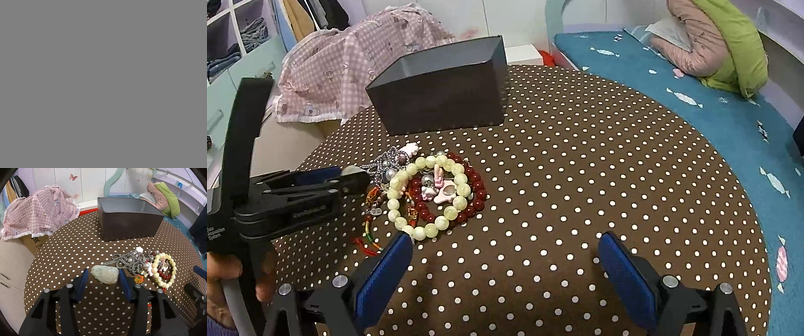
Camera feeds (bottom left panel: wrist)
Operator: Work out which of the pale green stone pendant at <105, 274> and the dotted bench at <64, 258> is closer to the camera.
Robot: The pale green stone pendant.
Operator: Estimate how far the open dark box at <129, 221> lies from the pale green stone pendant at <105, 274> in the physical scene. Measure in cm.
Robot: 10.2cm.
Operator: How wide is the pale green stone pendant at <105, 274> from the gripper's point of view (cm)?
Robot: 2.8cm.
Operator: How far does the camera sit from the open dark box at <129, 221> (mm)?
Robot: 133mm.
